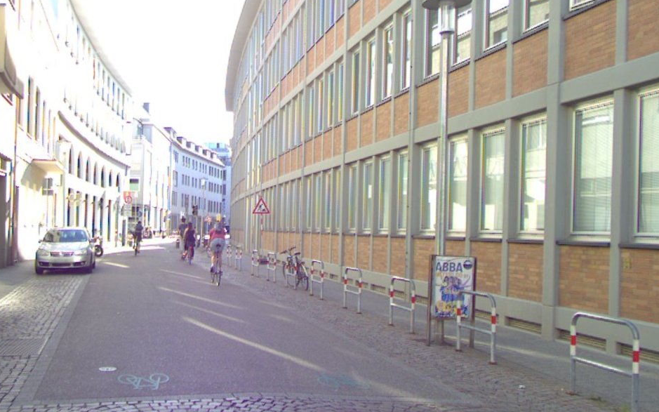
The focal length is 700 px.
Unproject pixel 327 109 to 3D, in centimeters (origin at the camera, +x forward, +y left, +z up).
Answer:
(2348, 14, 307)

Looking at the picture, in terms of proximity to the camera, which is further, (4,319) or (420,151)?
(420,151)

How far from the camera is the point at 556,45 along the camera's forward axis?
37.4 feet

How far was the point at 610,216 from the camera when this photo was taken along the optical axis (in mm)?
10599

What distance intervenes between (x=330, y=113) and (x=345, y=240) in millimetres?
4670

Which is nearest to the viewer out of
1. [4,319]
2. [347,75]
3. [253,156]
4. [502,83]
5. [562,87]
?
[4,319]

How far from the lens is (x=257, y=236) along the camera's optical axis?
38022 millimetres

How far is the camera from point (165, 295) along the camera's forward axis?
13.9 m

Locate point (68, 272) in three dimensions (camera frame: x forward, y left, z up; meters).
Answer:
(20.01, 7.83, -1.94)

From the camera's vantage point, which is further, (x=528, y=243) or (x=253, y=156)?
(x=253, y=156)

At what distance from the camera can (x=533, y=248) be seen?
39.2ft

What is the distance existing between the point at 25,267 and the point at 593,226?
1782 centimetres

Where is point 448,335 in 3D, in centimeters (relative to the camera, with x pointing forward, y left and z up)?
(1111, -175, -189)

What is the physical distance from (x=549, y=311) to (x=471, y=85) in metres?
4.60

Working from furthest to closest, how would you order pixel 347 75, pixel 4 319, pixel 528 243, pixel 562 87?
pixel 347 75 > pixel 528 243 > pixel 562 87 > pixel 4 319

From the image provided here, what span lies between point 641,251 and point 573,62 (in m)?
2.91

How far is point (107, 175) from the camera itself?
6260 cm

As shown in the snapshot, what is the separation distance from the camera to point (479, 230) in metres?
13.7

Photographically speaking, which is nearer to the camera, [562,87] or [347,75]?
[562,87]

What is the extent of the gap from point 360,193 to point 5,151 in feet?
36.6

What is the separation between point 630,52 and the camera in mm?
10084

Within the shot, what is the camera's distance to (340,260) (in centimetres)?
2148

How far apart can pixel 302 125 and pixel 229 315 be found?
16.6m
